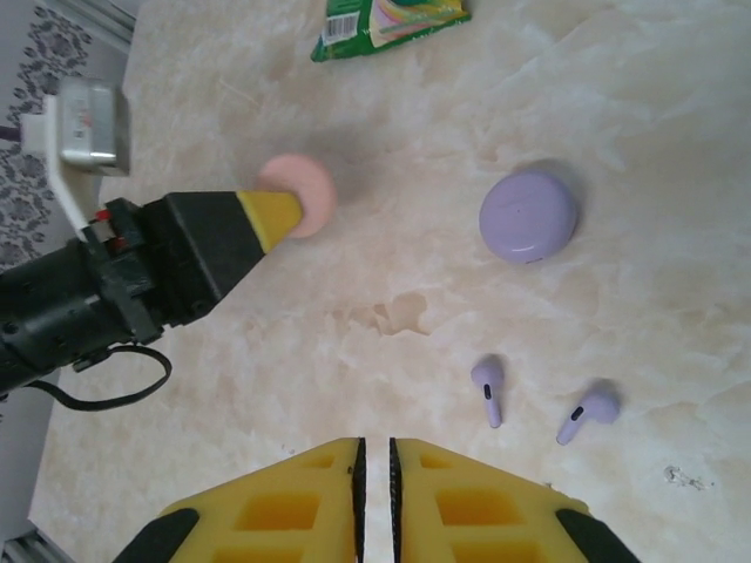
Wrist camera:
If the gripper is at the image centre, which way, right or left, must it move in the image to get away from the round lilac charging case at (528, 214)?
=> left
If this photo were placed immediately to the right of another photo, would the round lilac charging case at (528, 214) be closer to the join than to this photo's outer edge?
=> no
